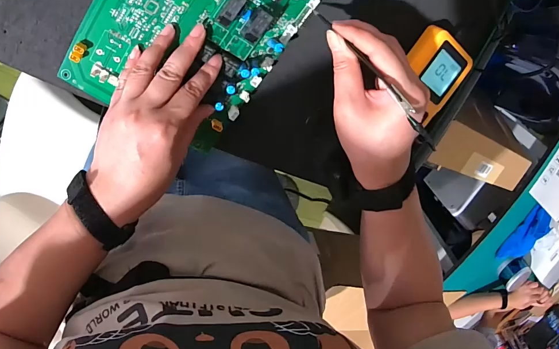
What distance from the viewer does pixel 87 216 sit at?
9.93 inches

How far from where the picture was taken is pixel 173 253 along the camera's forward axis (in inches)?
12.57

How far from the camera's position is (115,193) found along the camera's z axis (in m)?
0.255

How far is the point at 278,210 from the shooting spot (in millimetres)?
486

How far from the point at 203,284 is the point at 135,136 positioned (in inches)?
5.49

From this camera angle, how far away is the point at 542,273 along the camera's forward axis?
2.757ft

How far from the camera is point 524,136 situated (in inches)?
31.32

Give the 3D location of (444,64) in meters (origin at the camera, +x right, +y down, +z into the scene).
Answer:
(0.177, -0.111, 0.333)

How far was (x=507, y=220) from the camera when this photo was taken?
2.565 feet

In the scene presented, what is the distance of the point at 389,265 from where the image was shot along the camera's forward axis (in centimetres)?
32.4

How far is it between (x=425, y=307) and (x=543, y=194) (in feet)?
1.979

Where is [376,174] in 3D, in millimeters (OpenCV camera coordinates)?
(76, 1, 269)

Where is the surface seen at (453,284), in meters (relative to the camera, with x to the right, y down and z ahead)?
(0.487, 0.323, 0.875)

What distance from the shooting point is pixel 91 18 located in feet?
0.830

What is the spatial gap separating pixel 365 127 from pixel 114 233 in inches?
8.59
